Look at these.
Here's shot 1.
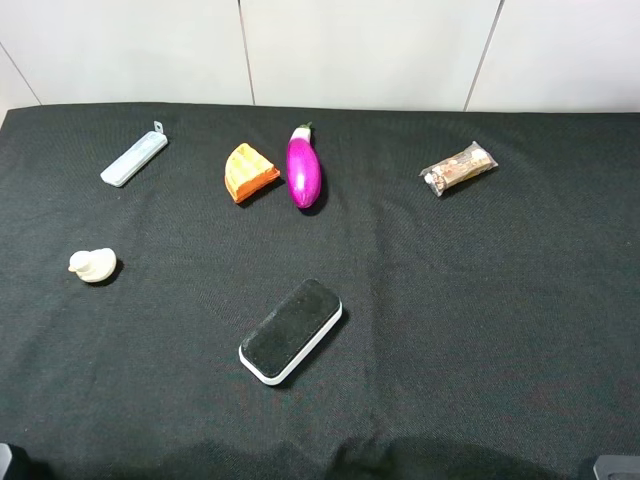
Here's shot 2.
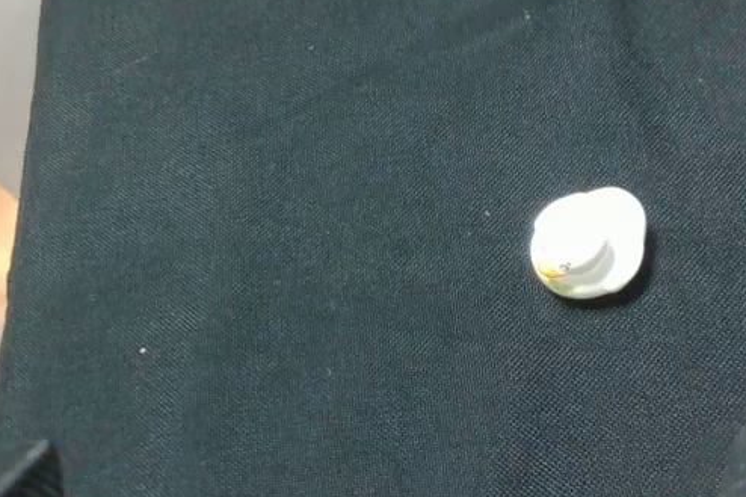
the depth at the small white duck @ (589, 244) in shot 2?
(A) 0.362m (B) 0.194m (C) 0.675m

(A) 0.362m

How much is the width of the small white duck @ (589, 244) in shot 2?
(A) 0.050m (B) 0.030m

(A) 0.050m

